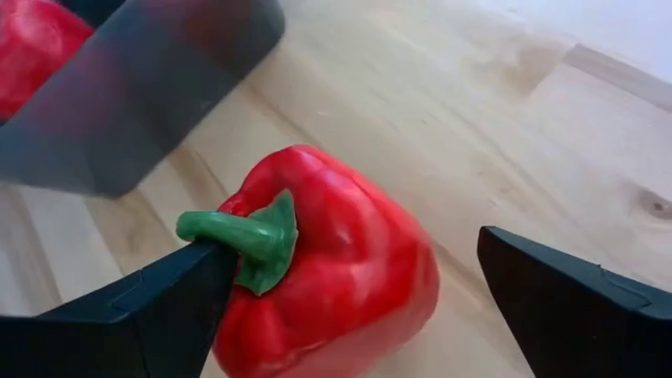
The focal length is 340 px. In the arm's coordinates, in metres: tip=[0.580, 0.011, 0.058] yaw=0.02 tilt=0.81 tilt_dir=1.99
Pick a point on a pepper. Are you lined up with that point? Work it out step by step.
Pepper: pixel (327, 261)
Where the gripper would land if lowered straight down: (367, 248)
Offset right in the image ~ -0.004 m
Offset up in the image ~ -0.008 m
Image right, in the arm's axes = (cos(yaw), sin(yaw)) = (cos(0.02), sin(0.02)) = (1.000, 0.020)
Image up, in the arm's axes = (-sin(yaw), cos(yaw)) = (-0.020, 1.000)
Move = offset right * image right + offset up * image up = -0.004 * (1.000, 0.020) + (-0.008) * (-0.020, 1.000) = (-0.004, -0.008) m
Goal = tip + move = (0.580, 0.011) + (-0.004, -0.008) = (0.576, 0.003) m
Length of the move = sqrt((-0.004)**2 + (-0.008)**2) = 0.009 m
Lined up (within 0.02 m)? 0.009 < 0.02, so yes
